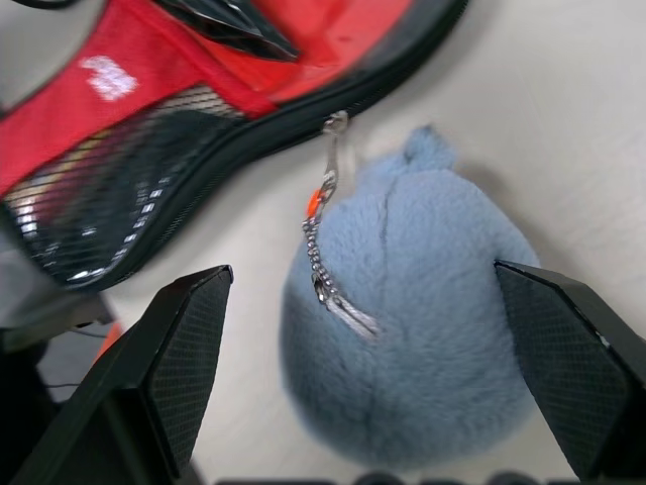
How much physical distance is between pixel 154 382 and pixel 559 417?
7.4 centimetres

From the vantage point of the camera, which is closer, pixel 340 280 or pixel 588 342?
pixel 588 342

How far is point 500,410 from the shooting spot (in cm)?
8.8

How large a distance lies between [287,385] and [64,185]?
152mm

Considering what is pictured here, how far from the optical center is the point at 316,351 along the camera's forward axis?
0.102 m

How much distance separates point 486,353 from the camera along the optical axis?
88 mm

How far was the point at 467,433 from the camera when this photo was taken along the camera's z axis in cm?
8.7

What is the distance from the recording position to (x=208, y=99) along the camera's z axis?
0.557 feet

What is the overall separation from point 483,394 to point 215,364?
0.061 m

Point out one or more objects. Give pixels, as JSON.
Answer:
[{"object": "short chain", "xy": [314, 254]}]

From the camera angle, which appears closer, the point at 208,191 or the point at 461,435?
the point at 461,435

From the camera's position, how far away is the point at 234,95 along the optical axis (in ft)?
0.543

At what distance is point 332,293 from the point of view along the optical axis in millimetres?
100

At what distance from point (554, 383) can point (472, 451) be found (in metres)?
0.025

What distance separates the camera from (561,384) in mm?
75

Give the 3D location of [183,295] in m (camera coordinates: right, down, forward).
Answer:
(-0.026, 0.010, 0.078)

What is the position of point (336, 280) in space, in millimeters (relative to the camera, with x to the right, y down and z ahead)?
(5, 10, 100)

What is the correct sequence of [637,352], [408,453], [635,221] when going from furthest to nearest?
[635,221] → [408,453] → [637,352]
